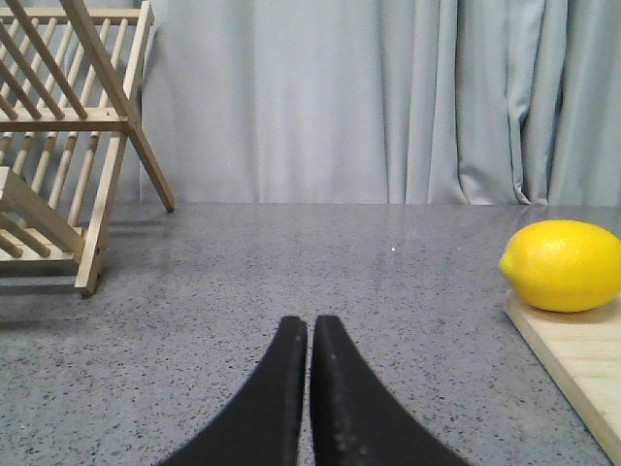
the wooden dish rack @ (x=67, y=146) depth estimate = 48.6 centimetres
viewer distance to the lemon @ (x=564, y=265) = 31.7 centimetres
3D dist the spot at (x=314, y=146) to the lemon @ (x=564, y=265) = 44.4 centimetres
